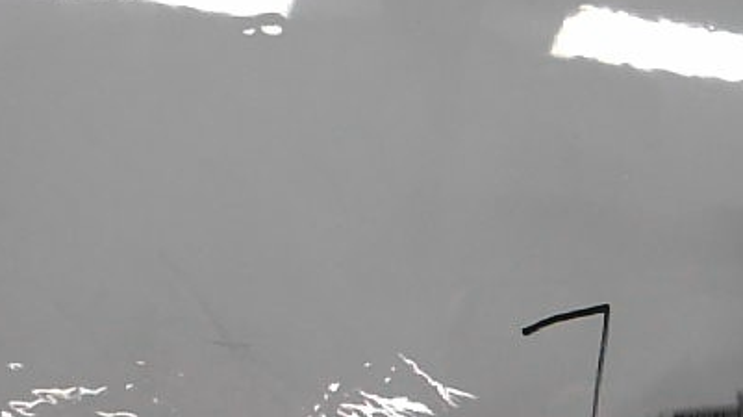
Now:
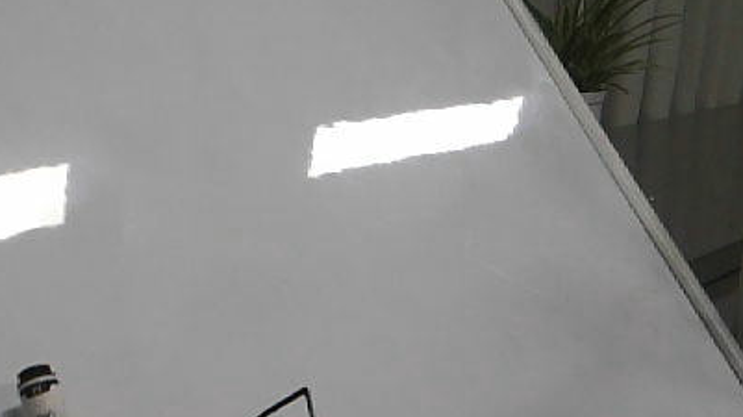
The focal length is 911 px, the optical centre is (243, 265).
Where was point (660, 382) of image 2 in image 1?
out of view
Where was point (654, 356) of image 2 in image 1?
out of view
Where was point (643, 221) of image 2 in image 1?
out of view
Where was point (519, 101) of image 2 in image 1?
out of view
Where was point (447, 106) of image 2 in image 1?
out of view
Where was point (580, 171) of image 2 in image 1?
out of view
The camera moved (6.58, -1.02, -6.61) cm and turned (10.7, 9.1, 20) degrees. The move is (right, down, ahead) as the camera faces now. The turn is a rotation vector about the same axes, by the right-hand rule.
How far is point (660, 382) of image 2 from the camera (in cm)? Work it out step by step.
In image 1: out of view, so can't triangulate
Depth ≈ 56.9 cm
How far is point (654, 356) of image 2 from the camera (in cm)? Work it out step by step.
In image 1: out of view, so can't triangulate
Depth ≈ 57.8 cm
